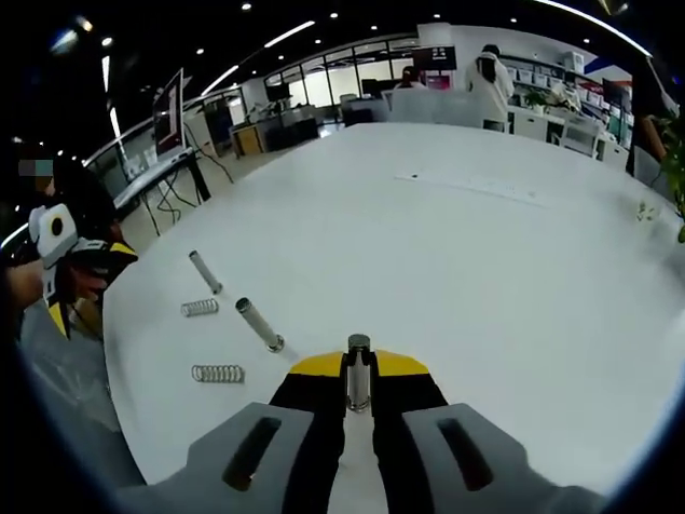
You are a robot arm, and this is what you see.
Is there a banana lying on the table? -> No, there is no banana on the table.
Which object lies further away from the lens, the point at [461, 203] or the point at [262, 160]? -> The point at [262, 160]
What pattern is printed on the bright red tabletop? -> The tabletop is not red but plain white, with no printed pattern across it.
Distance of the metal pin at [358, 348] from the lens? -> 11.9cm
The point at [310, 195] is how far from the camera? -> 40.8cm
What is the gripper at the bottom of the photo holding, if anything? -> It is holding a small, shiny metal cylinder upright between its jaws.
